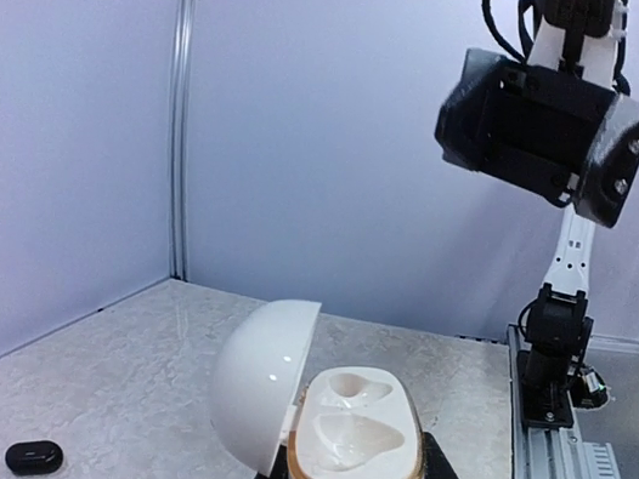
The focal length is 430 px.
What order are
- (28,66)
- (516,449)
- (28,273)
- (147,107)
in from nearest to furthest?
(516,449) < (28,66) < (28,273) < (147,107)

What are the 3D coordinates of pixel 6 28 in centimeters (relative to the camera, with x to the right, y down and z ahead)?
(-48.3, -31.8, 47.8)

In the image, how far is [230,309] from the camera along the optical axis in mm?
781

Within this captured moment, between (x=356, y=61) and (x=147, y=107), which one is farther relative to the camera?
(x=147, y=107)

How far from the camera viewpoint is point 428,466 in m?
0.074

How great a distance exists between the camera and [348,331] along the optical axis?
715 mm

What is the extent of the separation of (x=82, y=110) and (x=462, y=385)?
2.517 ft

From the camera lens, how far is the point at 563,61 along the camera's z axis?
191mm

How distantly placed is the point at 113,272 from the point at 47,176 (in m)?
0.249

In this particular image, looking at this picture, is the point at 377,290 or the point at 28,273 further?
the point at 377,290

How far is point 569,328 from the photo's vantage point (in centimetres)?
46.5

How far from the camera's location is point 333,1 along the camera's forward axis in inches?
28.82

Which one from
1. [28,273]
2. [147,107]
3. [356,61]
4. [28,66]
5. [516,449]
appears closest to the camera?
[516,449]

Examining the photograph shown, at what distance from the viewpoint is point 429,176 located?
29.17 inches

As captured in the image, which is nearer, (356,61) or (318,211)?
(356,61)

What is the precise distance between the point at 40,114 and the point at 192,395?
1.655 ft

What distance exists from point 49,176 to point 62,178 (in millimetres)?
29

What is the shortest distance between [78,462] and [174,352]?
0.263m

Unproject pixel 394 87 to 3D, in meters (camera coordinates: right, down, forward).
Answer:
(0.132, -0.272, 0.729)

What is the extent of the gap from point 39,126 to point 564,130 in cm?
71.8

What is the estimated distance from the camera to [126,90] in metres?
0.758

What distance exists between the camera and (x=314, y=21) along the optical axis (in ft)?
2.477

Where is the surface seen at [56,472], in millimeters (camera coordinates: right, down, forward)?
(-275, 238, 340)
